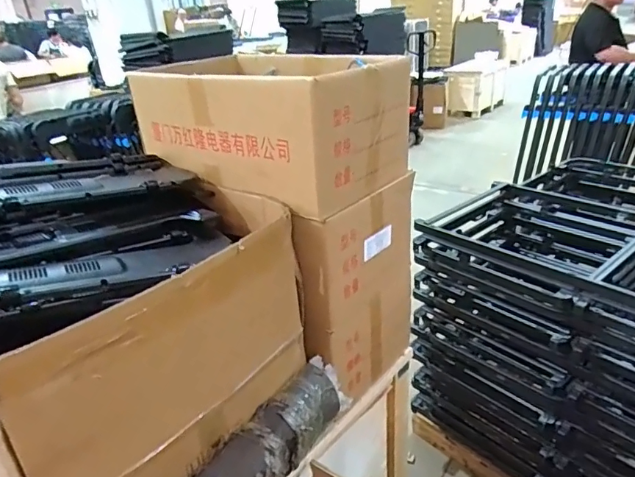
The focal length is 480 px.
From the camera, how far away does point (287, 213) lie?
0.872 meters

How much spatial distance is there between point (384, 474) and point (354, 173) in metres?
0.990

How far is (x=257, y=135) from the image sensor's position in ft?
2.924

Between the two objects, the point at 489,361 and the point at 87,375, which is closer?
the point at 87,375

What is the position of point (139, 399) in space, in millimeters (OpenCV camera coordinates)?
(-260, 235, 694)

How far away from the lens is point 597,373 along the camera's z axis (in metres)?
1.251

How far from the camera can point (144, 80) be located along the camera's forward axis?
1022 millimetres

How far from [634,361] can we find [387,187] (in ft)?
2.519

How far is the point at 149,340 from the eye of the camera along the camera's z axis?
2.224 feet

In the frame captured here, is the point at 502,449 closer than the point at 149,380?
No

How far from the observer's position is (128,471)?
70.8 centimetres

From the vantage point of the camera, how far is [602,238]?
1.678 meters

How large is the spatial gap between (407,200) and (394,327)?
34.1cm

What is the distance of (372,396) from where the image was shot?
124.1 centimetres

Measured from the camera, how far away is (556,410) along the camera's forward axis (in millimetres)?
1353

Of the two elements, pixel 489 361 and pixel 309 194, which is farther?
pixel 489 361

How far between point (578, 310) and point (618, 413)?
32.2 cm

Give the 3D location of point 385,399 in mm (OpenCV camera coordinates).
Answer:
(191, 451, 1335)

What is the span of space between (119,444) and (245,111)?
59.1 centimetres

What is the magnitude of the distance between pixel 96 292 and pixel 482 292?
45.61 inches

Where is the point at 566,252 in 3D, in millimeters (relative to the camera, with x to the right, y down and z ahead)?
(927, 53, 1771)

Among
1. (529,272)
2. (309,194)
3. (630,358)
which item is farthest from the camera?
(529,272)

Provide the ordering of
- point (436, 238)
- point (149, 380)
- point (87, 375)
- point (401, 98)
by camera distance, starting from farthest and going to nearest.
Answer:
point (436, 238)
point (401, 98)
point (149, 380)
point (87, 375)
